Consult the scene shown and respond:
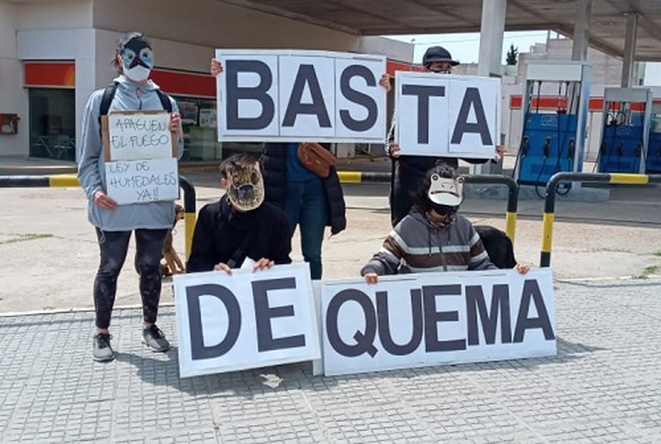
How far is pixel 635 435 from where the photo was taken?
11.4ft

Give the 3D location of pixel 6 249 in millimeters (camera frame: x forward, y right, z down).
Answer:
(8039, -3738, 313)

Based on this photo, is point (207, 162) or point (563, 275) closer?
point (563, 275)

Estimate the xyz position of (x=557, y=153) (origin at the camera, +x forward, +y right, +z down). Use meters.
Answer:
(14.38, 4.69, -1.42)

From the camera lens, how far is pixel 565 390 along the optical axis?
13.1 ft

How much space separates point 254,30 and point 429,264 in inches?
825

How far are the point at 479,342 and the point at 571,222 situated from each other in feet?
24.9

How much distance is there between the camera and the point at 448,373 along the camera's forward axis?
165 inches

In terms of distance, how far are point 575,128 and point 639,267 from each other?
23.5 feet

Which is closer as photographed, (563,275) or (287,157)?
(287,157)

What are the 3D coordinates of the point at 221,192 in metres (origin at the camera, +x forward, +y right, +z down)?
(14.97, -2.34, -0.64)

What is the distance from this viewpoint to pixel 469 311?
4379 millimetres

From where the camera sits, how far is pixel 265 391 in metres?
3.87

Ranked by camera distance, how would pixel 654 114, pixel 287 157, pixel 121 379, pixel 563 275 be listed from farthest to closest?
pixel 654 114 → pixel 563 275 → pixel 287 157 → pixel 121 379

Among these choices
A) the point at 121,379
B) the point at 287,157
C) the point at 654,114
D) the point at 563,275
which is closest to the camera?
the point at 121,379

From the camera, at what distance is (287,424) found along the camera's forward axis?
3.46 m

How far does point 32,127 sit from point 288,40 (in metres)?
9.39

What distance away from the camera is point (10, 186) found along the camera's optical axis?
4879 mm

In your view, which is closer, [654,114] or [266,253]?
[266,253]

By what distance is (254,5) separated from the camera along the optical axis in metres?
23.6

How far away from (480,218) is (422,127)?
22.9ft

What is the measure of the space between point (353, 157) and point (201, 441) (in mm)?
26271

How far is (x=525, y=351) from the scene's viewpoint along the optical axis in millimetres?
4477
